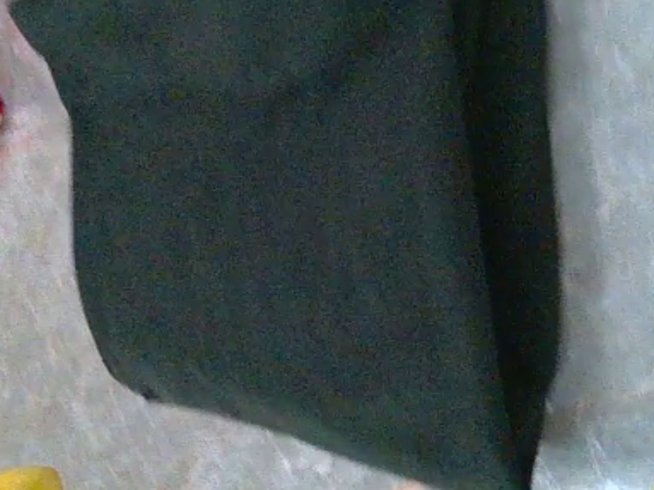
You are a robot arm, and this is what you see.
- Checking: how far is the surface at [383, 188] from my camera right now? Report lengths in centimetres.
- 20.5 centimetres.
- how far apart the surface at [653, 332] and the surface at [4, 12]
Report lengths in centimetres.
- 43.3 centimetres.
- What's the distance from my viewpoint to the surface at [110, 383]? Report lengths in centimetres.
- 45.8 centimetres.
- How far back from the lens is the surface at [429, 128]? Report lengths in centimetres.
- 18.5 centimetres.
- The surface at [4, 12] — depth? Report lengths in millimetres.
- 442 millimetres.
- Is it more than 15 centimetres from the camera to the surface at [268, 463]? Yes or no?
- Yes.
